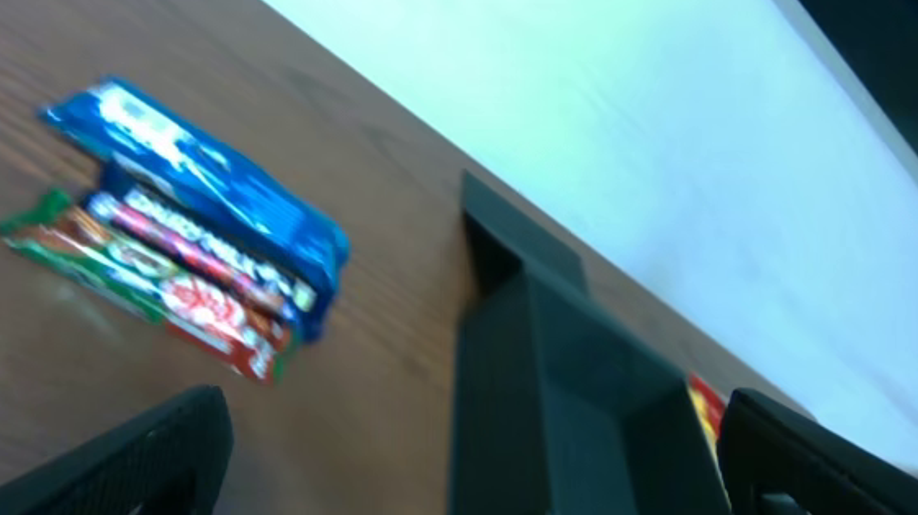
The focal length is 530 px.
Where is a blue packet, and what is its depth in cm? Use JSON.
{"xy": [112, 120], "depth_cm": 27.3}
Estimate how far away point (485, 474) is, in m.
0.30
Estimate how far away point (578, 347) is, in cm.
44.0
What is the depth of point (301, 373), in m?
0.30
